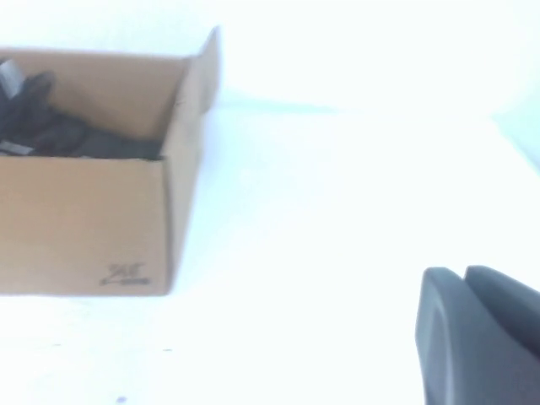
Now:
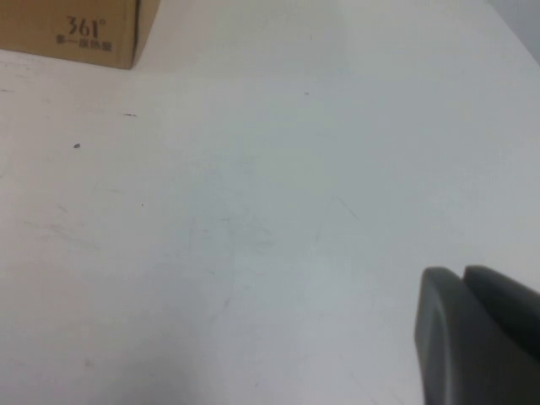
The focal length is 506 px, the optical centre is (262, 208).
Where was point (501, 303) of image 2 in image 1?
on the gripper
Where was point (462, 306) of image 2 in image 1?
on the gripper
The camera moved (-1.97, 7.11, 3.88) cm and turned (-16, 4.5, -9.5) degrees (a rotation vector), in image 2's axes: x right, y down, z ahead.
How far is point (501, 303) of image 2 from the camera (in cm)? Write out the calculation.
Same point in image 1: it moves with the camera, so can't triangulate
Depth by eye ~ 9.2 cm
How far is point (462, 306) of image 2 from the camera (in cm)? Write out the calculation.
Same point in image 1: it moves with the camera, so can't triangulate
Depth by eye ~ 8.8 cm
